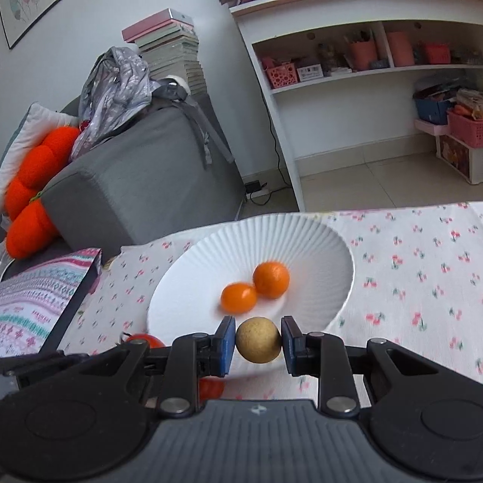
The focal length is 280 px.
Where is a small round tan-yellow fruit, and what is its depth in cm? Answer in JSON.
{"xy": [259, 340], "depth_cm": 13.4}
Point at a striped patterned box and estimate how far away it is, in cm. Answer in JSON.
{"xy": [33, 288], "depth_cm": 39.1}
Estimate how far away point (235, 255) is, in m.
0.332
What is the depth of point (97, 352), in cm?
31.3
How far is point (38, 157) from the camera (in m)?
0.567
